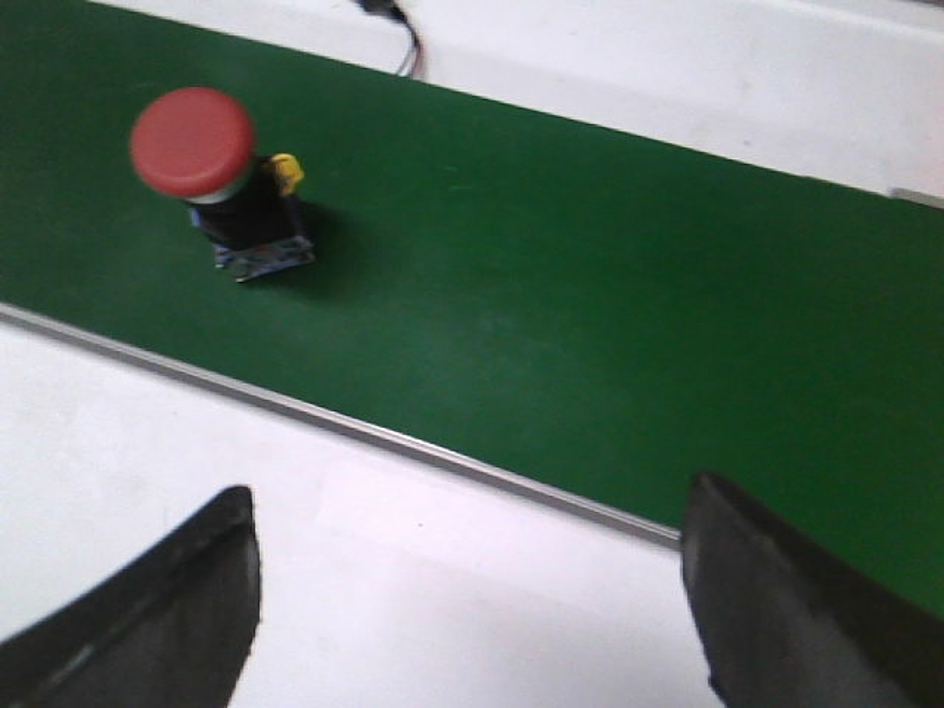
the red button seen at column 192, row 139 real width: 3.7 cm
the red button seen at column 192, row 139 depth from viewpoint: 22.4 cm
